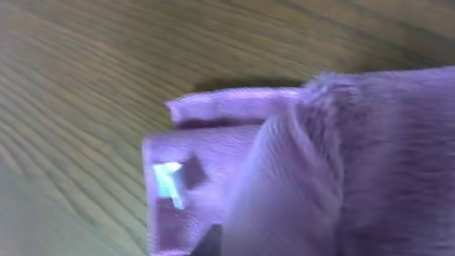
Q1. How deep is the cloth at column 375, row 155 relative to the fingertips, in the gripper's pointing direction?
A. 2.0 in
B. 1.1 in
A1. B.

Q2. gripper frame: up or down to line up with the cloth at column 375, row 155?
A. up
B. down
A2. A.

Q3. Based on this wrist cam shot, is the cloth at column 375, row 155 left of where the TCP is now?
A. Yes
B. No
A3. B.

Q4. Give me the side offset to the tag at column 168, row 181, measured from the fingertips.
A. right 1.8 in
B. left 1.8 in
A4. B.

